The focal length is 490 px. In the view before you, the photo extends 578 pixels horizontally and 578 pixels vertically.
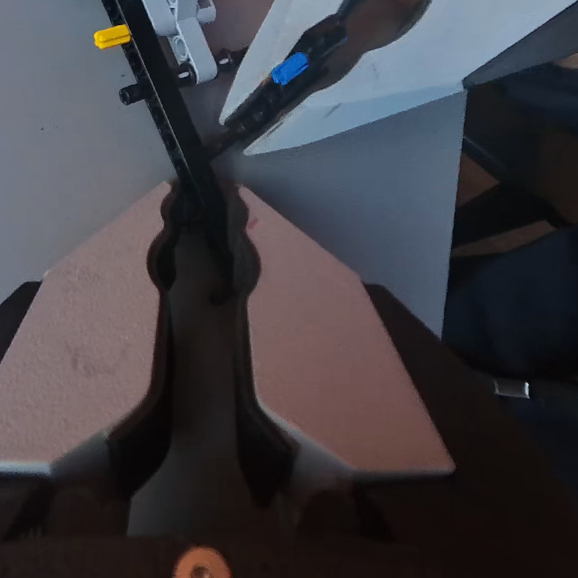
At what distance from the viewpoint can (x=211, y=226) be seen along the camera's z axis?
5.67 inches

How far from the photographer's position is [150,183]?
0.475 ft

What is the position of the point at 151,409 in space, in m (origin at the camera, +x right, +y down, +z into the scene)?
(-0.021, 0.017, 0.072)

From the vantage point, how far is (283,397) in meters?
0.08

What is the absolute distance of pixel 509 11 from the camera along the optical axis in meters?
0.14

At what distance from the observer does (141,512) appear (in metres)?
0.13

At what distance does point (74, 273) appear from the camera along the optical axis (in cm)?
9.2

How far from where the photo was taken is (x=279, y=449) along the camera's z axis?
73mm

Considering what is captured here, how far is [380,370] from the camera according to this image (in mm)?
82

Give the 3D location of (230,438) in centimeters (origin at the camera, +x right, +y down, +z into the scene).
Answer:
(-1.9, 4.3, 15.0)

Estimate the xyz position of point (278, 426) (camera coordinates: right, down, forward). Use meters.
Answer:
(-0.002, 0.019, 0.072)

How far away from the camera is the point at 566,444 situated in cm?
25.1
